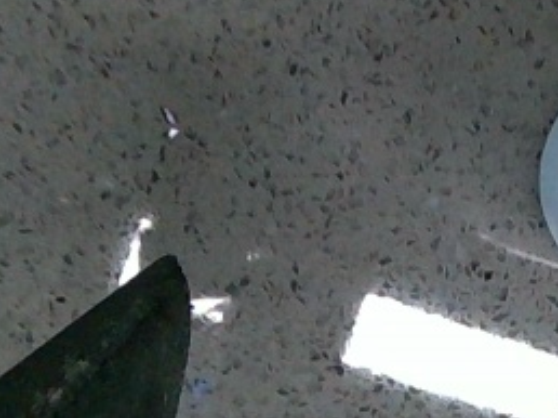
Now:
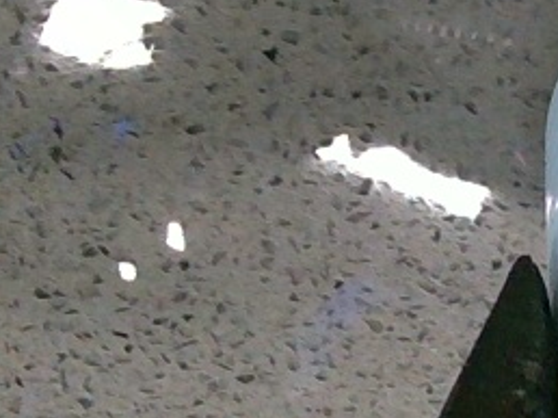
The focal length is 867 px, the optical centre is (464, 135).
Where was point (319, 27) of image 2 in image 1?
[465, 181]
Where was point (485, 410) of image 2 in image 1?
on the gripper
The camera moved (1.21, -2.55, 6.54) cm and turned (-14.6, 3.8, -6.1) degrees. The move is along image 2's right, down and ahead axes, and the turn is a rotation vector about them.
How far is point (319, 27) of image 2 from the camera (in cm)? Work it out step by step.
Same point in image 1: (465, 181)
Lens distortion: small
With the camera's turn undone = (465, 181) rotated by (14.6, -3.8, 6.1) degrees = (414, -45)
Shift in x = 414 - 319 = 95 px
Pixels from centre = 414 - 464 = -50 px
Depth = (focal length · move right - pixels from centre · move ahead) / shift = (867 · 1.21 - (-50) · 6.54) / 95 = (1049.07 - (-327)) / 95 = 1376.07 / 95 = 14.5 cm
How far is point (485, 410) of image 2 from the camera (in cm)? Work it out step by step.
Same point in image 1: it moves with the camera, so can't triangulate
Depth ≈ 7.3 cm
